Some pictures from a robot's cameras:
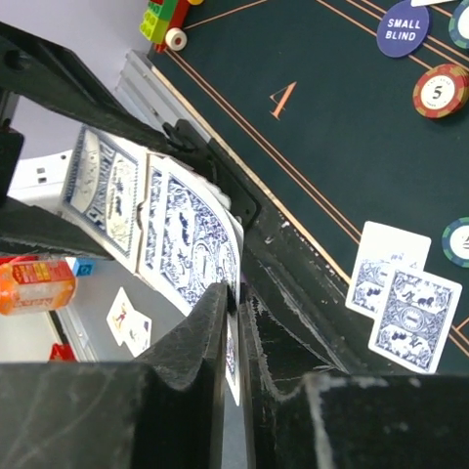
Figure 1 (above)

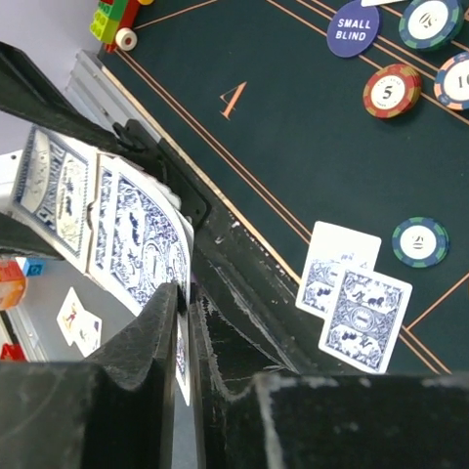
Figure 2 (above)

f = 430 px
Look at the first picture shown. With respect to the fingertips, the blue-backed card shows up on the right side of the frame.
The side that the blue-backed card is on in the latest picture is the right.
